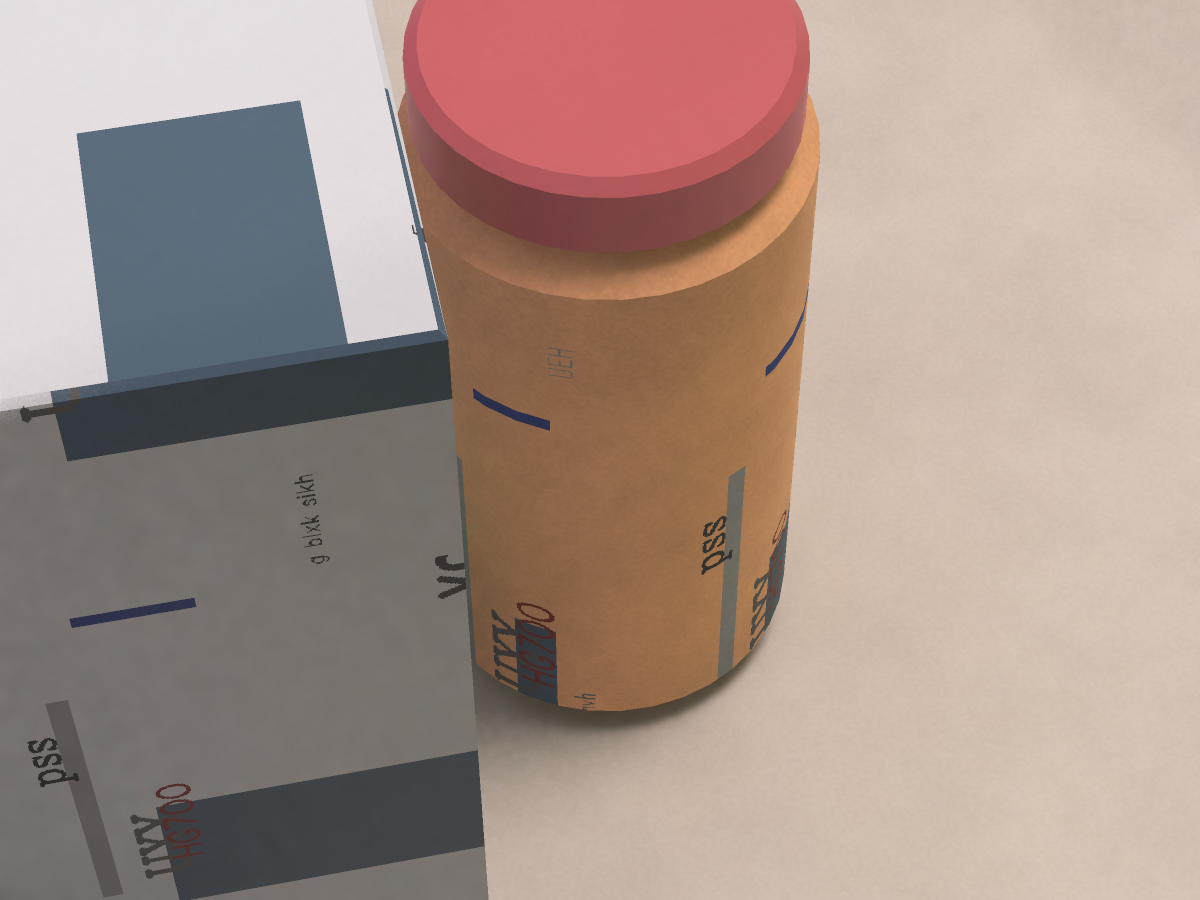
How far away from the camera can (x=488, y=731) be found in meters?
0.476

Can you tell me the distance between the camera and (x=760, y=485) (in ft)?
1.443

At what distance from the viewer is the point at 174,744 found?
316mm

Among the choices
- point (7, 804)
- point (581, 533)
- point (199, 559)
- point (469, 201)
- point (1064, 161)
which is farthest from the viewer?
point (1064, 161)

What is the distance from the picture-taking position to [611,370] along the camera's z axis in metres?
0.399

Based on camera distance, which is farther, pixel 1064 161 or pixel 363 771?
pixel 1064 161

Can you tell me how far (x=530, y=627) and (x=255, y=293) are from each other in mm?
190

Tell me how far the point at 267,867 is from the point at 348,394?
0.295ft

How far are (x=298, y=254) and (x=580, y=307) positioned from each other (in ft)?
0.380

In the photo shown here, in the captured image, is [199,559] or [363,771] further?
[363,771]

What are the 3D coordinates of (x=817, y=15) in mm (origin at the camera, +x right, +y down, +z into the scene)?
(45, -90, 580)

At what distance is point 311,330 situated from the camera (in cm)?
26.9

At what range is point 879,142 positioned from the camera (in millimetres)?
558

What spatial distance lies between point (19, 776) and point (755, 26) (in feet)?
0.490

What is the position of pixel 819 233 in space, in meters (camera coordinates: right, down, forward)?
(0.042, -0.042, 0.543)

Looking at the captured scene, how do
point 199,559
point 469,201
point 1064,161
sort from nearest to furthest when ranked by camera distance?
point 199,559, point 469,201, point 1064,161

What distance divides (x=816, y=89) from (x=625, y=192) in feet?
0.660

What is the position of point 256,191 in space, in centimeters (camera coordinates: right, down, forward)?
(-3.4, -2.6, 28.0)

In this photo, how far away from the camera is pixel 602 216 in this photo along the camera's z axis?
376mm

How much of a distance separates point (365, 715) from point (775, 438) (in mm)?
132

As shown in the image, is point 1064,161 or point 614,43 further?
point 1064,161

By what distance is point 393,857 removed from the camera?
0.346 m

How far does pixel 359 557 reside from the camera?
0.967 feet
